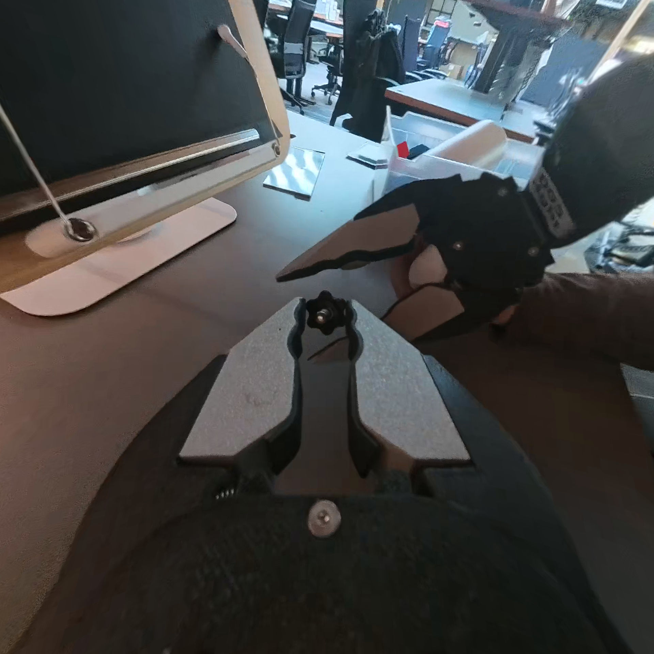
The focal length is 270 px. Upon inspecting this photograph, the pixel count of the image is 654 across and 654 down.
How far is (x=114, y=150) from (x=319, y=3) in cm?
634.8

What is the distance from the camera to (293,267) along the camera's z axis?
0.599ft

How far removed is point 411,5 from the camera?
4.67 metres

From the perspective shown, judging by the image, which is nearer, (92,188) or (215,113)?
(92,188)

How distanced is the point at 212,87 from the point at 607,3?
8038 mm

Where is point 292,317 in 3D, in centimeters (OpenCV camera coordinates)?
(-1.5, -0.4, 11.5)

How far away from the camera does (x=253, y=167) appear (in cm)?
24.1

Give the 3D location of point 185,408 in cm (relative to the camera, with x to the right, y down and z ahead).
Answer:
(-3.9, 2.2, 7.5)

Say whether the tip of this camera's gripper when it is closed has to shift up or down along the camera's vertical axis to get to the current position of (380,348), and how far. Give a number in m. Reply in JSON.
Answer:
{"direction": "down", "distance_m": 0.022}

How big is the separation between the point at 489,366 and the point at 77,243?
31.4 cm

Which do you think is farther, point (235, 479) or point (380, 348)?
point (380, 348)

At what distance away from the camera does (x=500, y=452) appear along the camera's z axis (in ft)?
0.21

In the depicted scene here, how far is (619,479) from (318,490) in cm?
23.0

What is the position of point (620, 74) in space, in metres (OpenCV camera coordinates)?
(0.092, -0.079, 0.086)

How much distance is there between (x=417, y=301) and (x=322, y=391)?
0.316 feet

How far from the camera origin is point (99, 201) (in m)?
0.15

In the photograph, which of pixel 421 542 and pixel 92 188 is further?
pixel 92 188

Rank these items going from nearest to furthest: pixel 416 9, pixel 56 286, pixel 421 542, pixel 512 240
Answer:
1. pixel 421 542
2. pixel 512 240
3. pixel 56 286
4. pixel 416 9

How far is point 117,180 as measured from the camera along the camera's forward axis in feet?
0.54

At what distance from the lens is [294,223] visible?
35.7 centimetres

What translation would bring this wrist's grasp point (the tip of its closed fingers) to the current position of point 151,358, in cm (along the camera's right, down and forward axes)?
(-12.9, 3.7, 4.8)

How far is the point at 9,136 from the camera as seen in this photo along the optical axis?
5.03 inches

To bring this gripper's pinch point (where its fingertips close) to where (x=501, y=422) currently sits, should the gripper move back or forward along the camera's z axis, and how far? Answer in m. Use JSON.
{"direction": "forward", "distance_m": 0.069}

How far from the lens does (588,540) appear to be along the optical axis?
0.578ft

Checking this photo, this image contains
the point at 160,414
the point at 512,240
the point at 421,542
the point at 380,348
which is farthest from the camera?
the point at 512,240

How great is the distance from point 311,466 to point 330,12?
20.983 ft

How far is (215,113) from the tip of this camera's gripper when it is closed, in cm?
19.6
